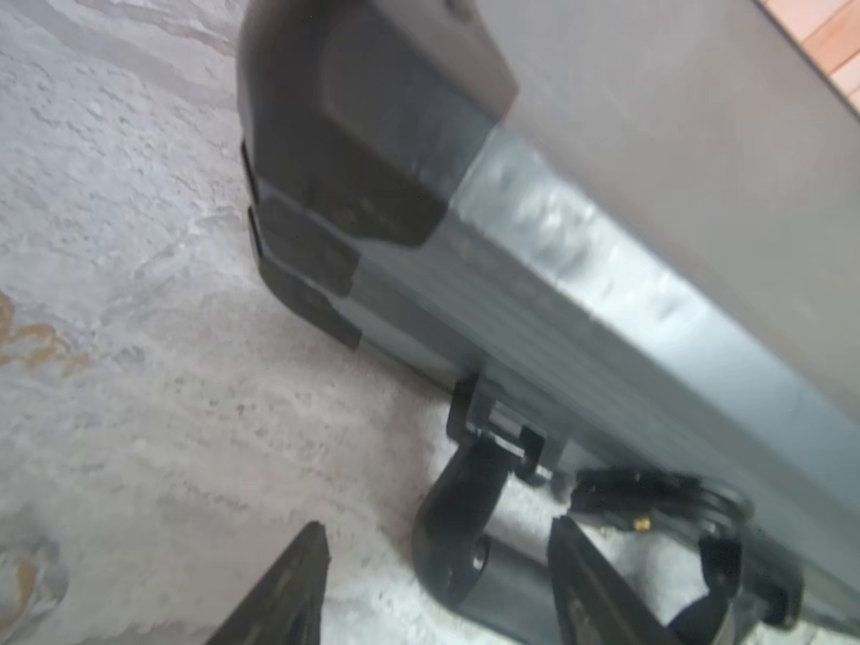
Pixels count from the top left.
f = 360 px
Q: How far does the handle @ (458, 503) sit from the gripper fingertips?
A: 18 millimetres.
